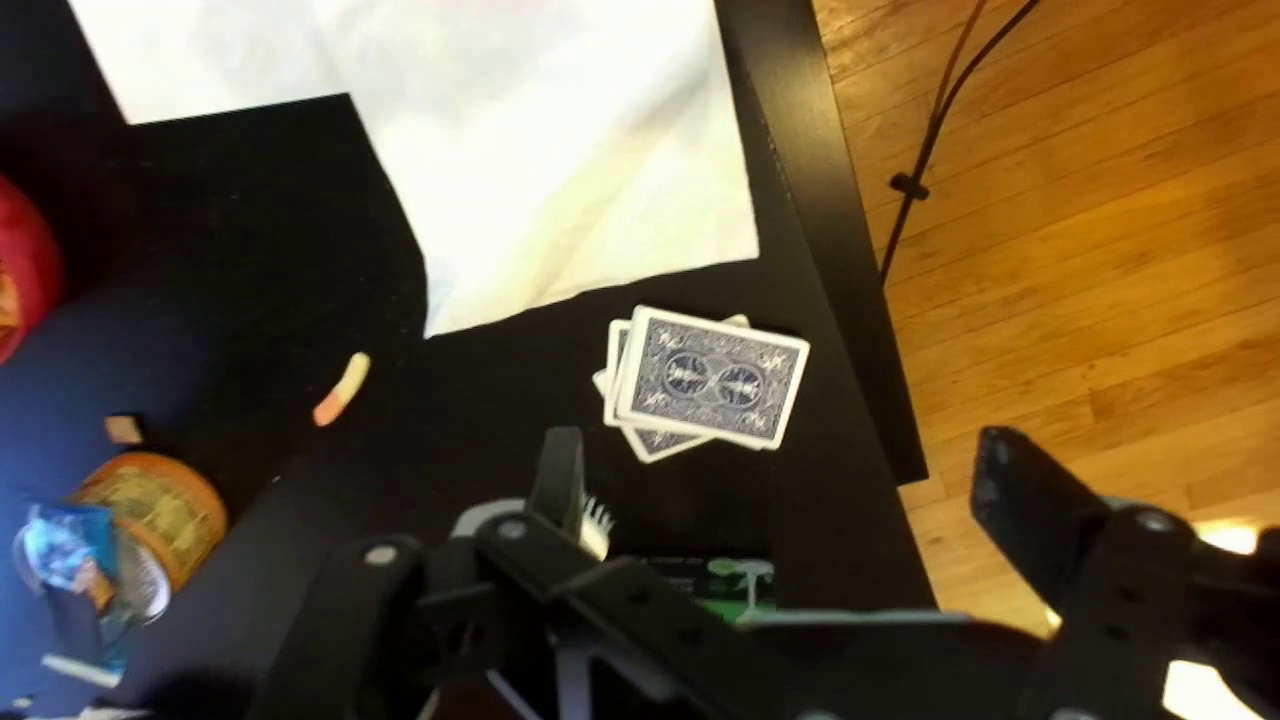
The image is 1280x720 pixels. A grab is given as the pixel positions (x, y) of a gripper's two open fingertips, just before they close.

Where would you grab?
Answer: [[714, 442], [770, 304]]

